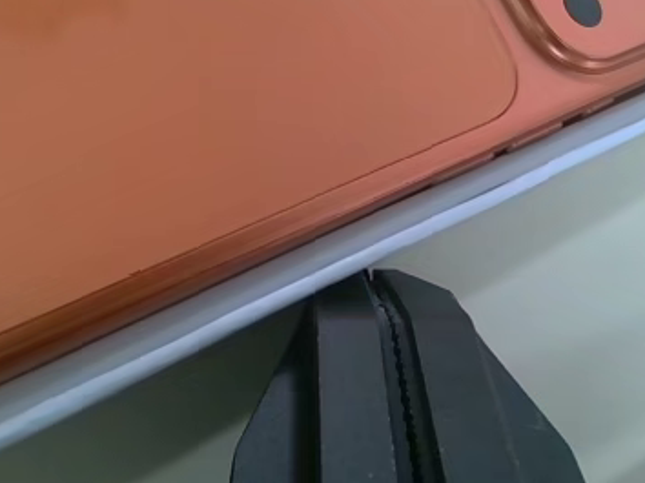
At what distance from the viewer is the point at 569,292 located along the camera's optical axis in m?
0.118

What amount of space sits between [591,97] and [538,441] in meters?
0.055

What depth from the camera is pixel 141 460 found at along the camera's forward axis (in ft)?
0.288

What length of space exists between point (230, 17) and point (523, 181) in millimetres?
42

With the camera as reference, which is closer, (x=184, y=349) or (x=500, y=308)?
(x=184, y=349)

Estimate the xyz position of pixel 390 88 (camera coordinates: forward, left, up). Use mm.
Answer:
(89, -8, 19)

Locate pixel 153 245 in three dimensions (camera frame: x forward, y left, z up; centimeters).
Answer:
(7.5, 1.8, 0.0)

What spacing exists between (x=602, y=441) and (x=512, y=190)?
4.5cm

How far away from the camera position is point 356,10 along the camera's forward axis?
0.091 m

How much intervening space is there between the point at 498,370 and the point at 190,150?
4.0cm

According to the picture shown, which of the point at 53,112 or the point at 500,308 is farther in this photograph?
the point at 500,308

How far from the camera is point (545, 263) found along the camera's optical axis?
0.119m

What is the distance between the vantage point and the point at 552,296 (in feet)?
0.384

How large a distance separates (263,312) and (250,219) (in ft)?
0.036

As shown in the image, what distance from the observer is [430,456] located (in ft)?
0.201

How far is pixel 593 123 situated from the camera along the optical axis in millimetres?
104

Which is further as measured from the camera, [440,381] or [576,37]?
[576,37]

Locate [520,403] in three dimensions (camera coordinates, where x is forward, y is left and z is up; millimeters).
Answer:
(68, -18, -15)

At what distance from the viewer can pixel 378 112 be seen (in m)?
0.087

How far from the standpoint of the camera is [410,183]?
8.6cm

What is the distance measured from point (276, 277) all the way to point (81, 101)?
2.9 centimetres
